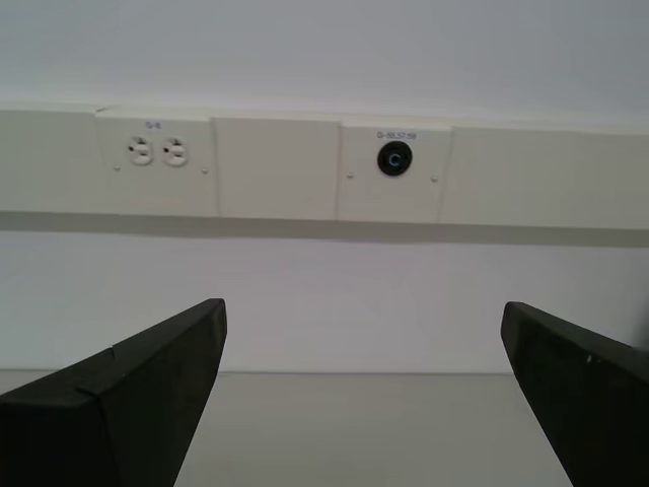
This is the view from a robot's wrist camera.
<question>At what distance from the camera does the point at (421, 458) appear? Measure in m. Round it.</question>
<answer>around 0.52 m</answer>
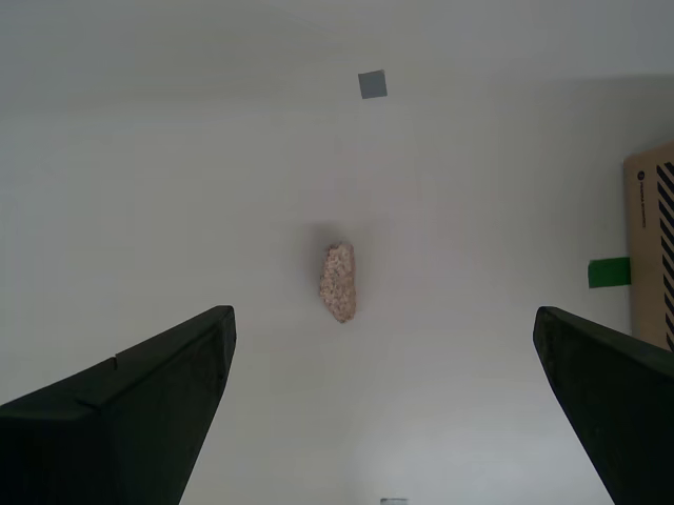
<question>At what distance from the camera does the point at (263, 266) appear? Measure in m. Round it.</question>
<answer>around 0.36 m</answer>
